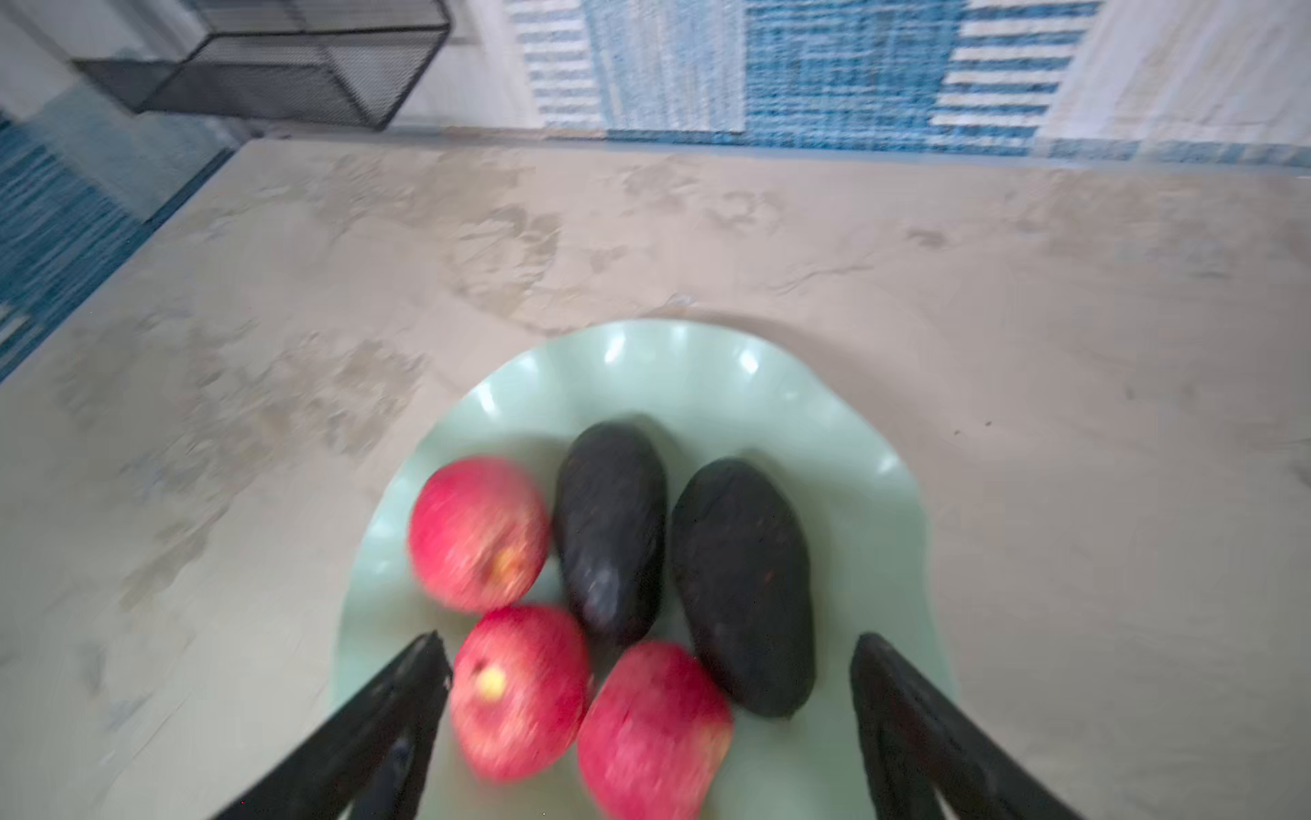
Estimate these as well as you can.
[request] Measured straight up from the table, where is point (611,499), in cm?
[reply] It's 5.2 cm up.
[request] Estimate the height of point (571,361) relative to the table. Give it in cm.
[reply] It's 5.3 cm up.
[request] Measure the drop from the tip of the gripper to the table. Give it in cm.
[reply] I'd estimate 13.1 cm.
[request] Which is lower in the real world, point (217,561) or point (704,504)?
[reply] It's point (217,561).
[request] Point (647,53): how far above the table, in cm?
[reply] Its height is 4.9 cm.
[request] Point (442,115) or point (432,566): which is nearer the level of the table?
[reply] It's point (442,115).
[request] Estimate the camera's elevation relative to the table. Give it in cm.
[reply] It's 23.6 cm up.
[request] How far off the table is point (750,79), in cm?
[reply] It's 3.0 cm up.
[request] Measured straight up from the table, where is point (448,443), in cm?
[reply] It's 5.6 cm up.
